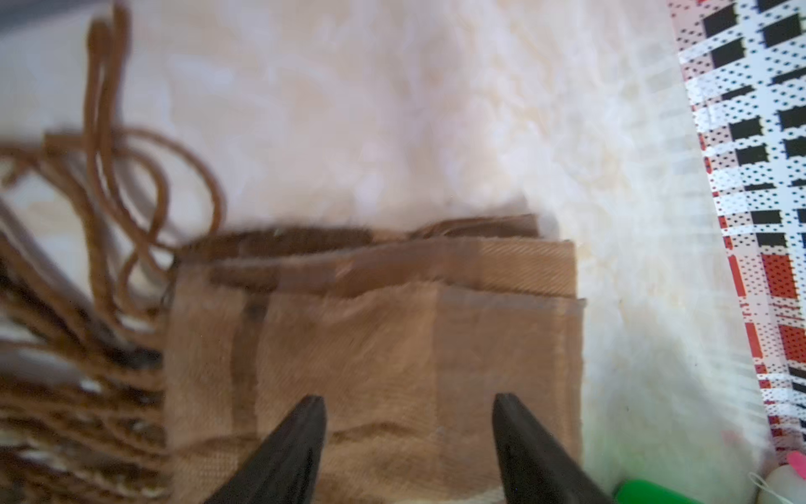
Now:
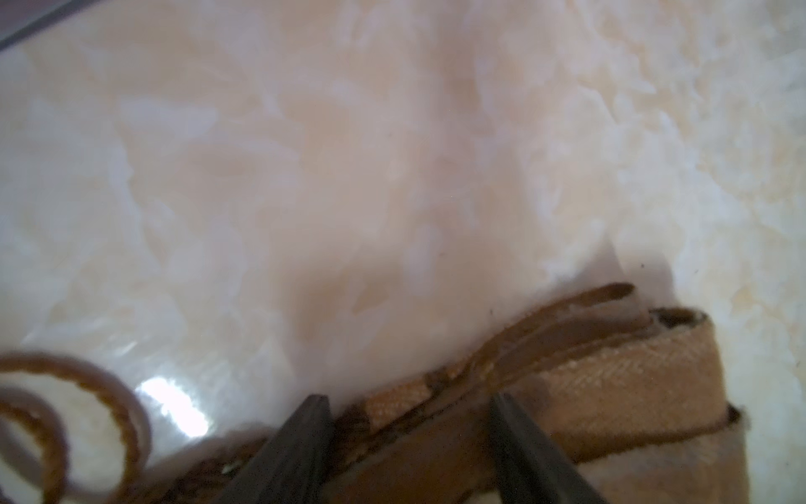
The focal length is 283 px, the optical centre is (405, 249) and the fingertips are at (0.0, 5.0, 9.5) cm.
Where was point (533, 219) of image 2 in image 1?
[444, 177]
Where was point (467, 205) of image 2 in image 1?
[401, 161]
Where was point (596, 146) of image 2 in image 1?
[487, 136]
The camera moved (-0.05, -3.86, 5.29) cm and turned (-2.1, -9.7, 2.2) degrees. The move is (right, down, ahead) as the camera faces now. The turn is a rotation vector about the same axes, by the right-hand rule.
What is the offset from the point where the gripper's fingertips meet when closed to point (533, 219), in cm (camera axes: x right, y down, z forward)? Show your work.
Same point in image 1: (444, 177)
Lens distortion: small, but non-square pixels can throw off triangulation
Estimated depth ≈ 11.8 cm
Right of the camera = (x − centre x) × depth / focal length = (533 − 405) × 11.8 / 283 = 5.3 cm
Down from the camera = (y − centre y) × depth / focal length = (219 − 249) × 11.8 / 283 = -1.3 cm
Offset = (right, down, depth) − fingertips = (5.3, -1.3, 11.8) − (0.0, 5.0, 9.5) = (5.3, -6.3, 2.3) cm
Would the fingertips close on that exact spot? no
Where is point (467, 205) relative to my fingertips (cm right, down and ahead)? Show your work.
Same point in image 1: (401, 161)
Lens distortion: small, but non-square pixels can throw off triangulation
Estimated depth ≈ 10.9 cm
Right of the camera = (x − centre x) × depth / focal length = (467 − 405) × 10.9 / 283 = 2.4 cm
Down from the camera = (y − centre y) × depth / focal length = (205 − 249) × 10.9 / 283 = -1.7 cm
Offset = (right, down, depth) − fingertips = (2.4, -1.7, 10.9) − (0.0, 5.0, 9.5) = (2.4, -6.7, 1.4) cm
Would the fingertips close on that exact spot? no
